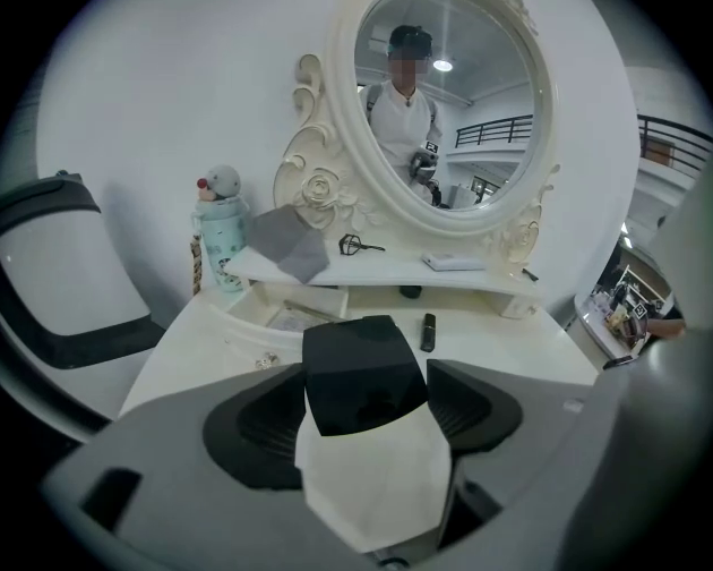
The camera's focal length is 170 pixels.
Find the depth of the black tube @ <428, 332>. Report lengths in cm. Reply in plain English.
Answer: By my estimate, the black tube @ <428, 332> is 26.6 centimetres from the camera.
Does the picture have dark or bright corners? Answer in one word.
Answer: Dark
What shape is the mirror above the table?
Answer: Oval, or roughly round
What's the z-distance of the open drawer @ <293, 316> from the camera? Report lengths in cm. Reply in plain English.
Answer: The distance from the camera to the open drawer @ <293, 316> comes out to 25.8 centimetres.
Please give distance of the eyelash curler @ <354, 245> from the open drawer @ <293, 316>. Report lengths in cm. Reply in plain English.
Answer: Taking depth into account, the eyelash curler @ <354, 245> and the open drawer @ <293, 316> are 15.5 centimetres apart.
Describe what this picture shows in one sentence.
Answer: A gripper-mounted camera looks at a white vanity table with an ornate mirror, a pale blue bottle, a grey cloth and a few small items, while a person holding a device is reflected in the mirror.
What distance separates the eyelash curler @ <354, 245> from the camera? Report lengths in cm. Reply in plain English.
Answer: Along the camera's viewing axis, the eyelash curler @ <354, 245> is 29.0 centimetres out.
